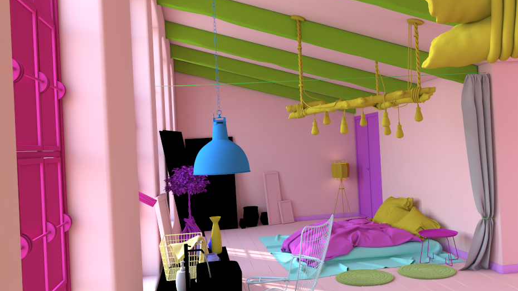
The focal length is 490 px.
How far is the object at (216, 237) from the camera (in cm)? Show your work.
Endpoints: (215, 216), (216, 253)
Actual size ≈ 39.7 cm
Size in the image = sqrt((216 - 215)^2 + (253 - 216)^2) = 37 px
Depth = focal length * actual size / size in the image = 490 * 39.7 / 37 = 525.8 cm
